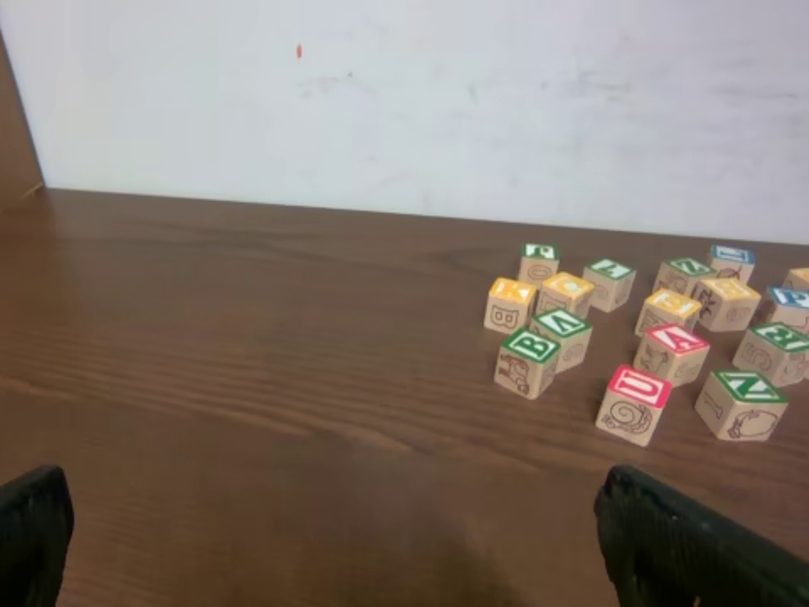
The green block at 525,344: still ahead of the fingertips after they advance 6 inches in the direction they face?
yep
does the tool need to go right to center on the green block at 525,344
yep
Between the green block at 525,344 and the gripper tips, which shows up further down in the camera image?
the gripper tips
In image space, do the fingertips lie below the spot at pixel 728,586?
nope
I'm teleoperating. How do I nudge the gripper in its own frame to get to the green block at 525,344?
right: 5.0 inches, then down: 4.3 inches, then forward: 9.4 inches
